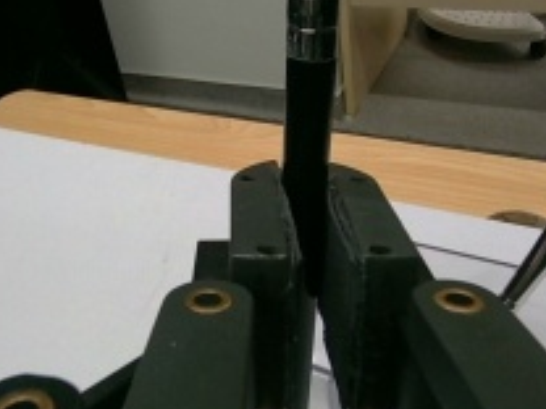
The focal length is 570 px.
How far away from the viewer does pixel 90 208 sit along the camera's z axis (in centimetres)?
41.2

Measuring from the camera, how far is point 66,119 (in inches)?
22.14

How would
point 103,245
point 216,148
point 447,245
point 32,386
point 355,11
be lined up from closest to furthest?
point 32,386, point 447,245, point 103,245, point 216,148, point 355,11

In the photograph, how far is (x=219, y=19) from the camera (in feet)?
5.117

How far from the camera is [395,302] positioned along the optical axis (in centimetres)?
7.8

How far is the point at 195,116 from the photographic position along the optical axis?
535 millimetres

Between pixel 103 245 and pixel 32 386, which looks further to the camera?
pixel 103 245

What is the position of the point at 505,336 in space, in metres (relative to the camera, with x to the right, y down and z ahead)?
(0.025, 0.014, 0.064)

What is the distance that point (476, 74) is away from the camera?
1709 mm

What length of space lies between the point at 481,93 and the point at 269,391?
66.65 inches

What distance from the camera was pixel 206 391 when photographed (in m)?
0.055

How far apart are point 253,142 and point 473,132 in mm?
1144

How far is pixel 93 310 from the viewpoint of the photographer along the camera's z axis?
334mm

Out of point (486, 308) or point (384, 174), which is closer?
point (486, 308)

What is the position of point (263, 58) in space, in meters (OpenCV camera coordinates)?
(-0.026, -0.409, 1.582)

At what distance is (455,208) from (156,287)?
0.205 meters

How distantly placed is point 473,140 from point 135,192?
1217mm

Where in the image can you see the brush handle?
(311, 30)
